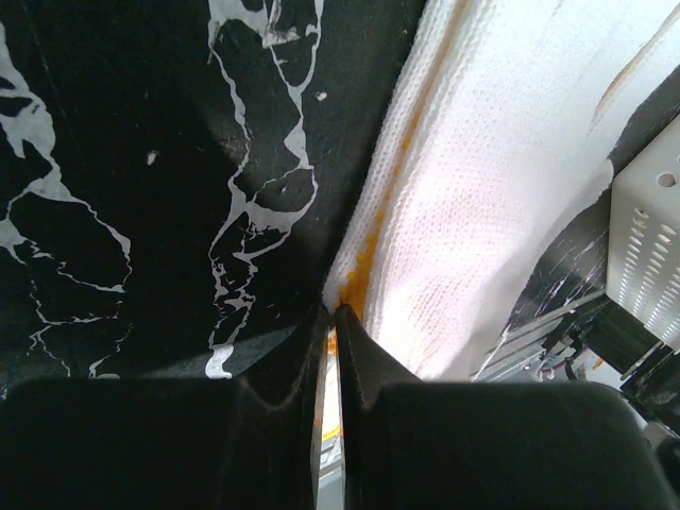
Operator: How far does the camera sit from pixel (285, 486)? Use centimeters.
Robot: 6.2
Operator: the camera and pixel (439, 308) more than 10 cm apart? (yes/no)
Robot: yes
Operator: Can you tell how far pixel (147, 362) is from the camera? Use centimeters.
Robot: 11.7
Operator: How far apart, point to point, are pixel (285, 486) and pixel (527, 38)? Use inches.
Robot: 4.5
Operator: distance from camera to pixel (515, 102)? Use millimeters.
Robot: 118
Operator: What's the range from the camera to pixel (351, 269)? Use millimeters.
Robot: 132
